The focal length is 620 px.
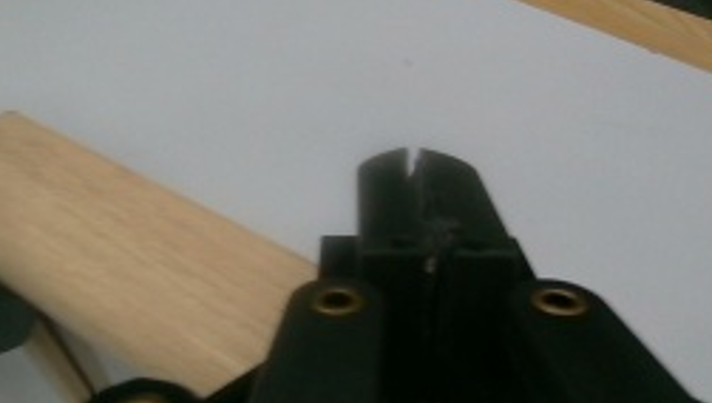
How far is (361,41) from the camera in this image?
1.262ft

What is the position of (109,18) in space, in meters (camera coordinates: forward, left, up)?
(0.414, 0.168, 0.125)

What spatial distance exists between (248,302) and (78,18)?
38.9 centimetres

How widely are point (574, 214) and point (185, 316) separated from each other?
22.1 cm

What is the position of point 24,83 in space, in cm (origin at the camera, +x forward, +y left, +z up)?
(36.3, 19.8, 7.0)

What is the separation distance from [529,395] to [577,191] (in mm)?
236

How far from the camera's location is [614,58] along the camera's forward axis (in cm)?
36.2

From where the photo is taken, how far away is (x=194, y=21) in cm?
40.8

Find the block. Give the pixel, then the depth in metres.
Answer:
(120, 248), 0.111 metres

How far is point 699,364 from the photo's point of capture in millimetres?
225

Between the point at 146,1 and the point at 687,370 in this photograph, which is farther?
the point at 146,1

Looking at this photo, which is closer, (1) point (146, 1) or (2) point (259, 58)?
(2) point (259, 58)

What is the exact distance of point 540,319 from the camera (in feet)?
0.23

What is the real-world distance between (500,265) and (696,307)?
0.20 metres

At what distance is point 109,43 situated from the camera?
390 millimetres

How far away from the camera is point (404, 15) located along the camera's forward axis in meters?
0.40

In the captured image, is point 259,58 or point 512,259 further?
point 259,58

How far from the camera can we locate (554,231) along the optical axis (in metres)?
0.27
